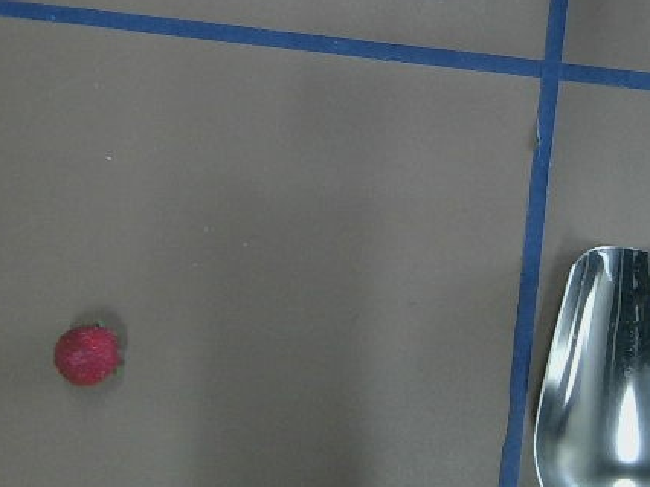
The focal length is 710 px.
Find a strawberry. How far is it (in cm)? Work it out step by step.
Position in the image: (87, 348)
Opposite edges: (82, 327), (91, 383)
Apparent span = sqrt((91 - 82)^2 + (383 - 327)^2) = 57 px
Real span ≈ 2.9 cm
Distance = focal length * real span / apparent span = 710 * 2.9 / 57 = 36.1 cm
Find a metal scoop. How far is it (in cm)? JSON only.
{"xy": [633, 428], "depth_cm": 35.8}
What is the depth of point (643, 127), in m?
0.395
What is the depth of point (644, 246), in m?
0.388
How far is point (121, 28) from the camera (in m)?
0.405
